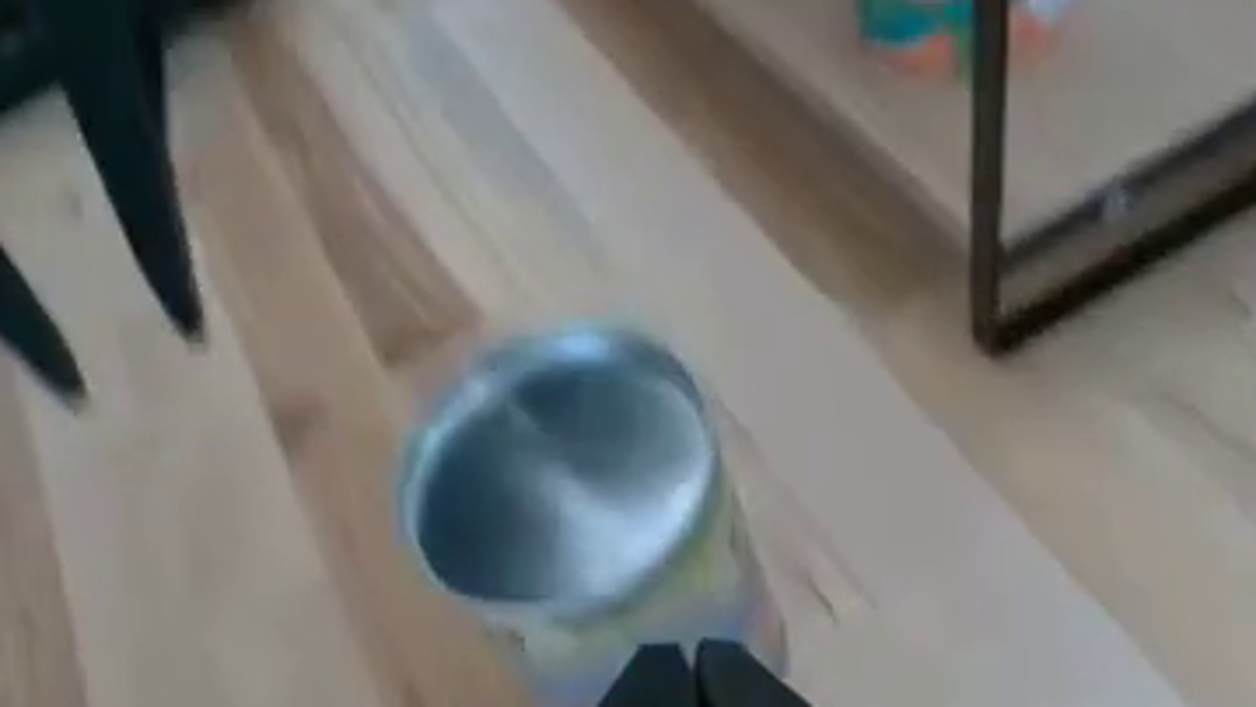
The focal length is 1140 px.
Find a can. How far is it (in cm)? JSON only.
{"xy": [572, 519], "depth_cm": 22.6}
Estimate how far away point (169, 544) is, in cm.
38.1
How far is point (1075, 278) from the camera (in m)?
0.311
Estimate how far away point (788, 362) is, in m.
0.344
